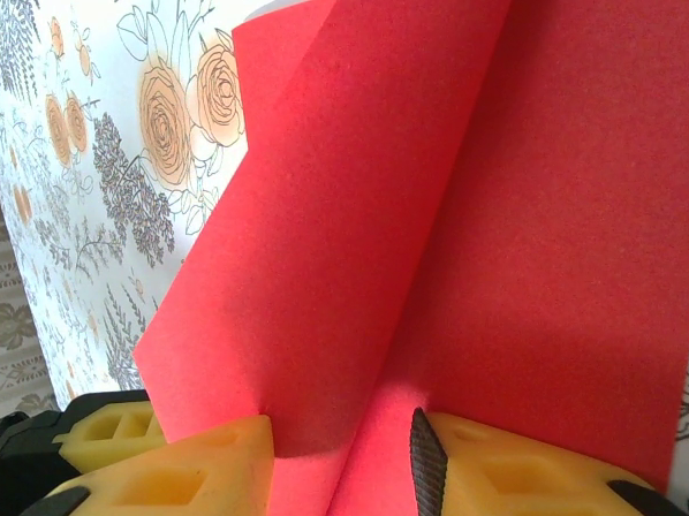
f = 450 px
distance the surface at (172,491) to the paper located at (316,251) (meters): 0.044
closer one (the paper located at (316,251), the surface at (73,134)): paper located at (316,251)
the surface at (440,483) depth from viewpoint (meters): 0.073
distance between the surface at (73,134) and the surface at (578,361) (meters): 0.257
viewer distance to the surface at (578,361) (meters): 0.066
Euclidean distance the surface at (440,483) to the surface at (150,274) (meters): 0.164
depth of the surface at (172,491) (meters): 0.069
